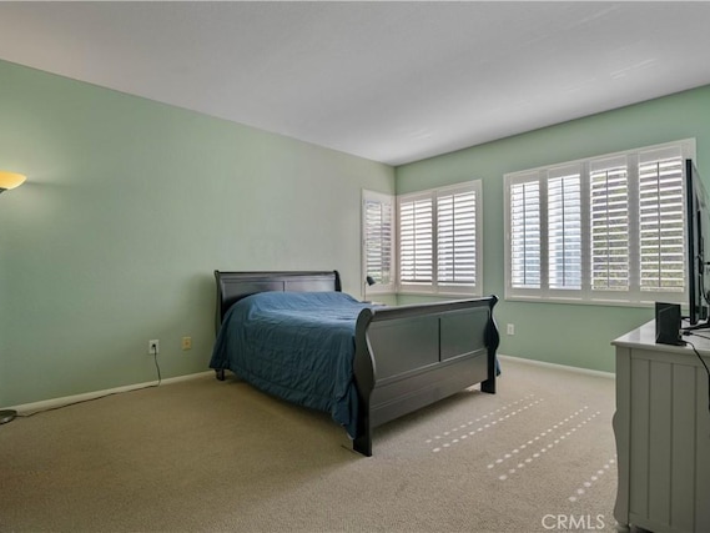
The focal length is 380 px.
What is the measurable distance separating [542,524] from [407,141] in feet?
12.9

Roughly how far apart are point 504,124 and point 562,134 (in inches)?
23.6

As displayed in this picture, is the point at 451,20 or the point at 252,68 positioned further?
the point at 252,68

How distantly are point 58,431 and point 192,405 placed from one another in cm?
81

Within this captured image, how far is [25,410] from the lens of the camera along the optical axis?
294 centimetres

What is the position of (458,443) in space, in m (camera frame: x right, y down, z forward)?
(0.63, 1.06, 2.29)

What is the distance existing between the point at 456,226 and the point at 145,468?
3.95 m

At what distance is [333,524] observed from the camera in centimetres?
159

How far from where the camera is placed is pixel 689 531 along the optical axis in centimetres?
133

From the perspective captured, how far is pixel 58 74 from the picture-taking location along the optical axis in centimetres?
310

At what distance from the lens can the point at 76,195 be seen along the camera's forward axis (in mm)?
3179

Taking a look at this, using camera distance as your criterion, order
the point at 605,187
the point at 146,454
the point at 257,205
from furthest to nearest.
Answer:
the point at 257,205, the point at 605,187, the point at 146,454

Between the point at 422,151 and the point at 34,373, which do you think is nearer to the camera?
the point at 34,373

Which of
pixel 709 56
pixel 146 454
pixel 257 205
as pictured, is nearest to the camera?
pixel 146 454

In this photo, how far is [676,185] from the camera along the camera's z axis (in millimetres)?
3147

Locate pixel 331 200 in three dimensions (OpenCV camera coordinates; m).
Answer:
(-0.29, -0.83, 4.85)

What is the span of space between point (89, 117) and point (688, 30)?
14.4 ft

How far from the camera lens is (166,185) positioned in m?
3.63

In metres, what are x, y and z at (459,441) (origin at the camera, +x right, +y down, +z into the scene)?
(0.64, 1.06, 2.32)

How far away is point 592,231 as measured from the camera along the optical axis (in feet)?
11.9

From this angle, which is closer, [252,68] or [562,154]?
[252,68]

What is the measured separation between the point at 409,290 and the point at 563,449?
130 inches

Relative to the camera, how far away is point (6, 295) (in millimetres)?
2886
